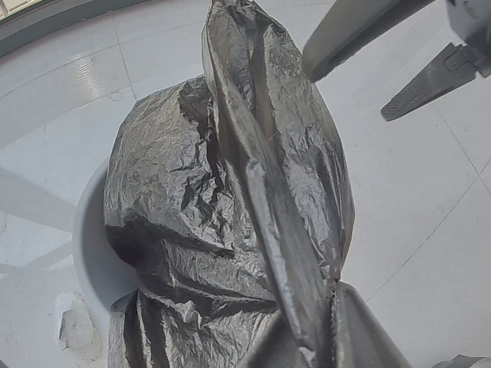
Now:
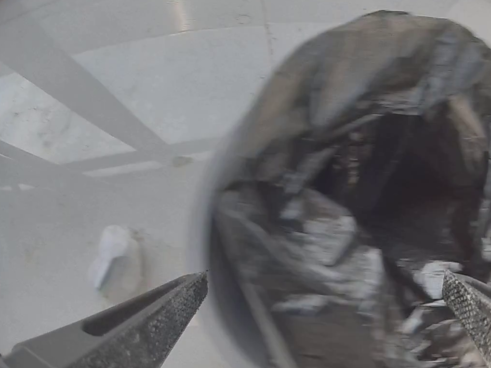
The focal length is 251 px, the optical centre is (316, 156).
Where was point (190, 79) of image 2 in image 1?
[86, 159]
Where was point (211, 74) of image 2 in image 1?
[101, 150]
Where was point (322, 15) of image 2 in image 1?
[180, 70]
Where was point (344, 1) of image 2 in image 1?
[198, 51]
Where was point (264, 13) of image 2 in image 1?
[132, 85]
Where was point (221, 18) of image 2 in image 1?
[99, 100]
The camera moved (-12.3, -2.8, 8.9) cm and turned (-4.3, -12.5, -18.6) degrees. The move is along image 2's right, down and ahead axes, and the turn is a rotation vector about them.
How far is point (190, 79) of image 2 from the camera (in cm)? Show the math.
Same point in image 1: (86, 159)
Lens distortion: too large to triangulate
Depth ~ 36.3 cm
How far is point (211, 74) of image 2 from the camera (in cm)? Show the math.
Same point in image 1: (101, 150)
Lens distortion: too large to triangulate
Depth ~ 37.4 cm
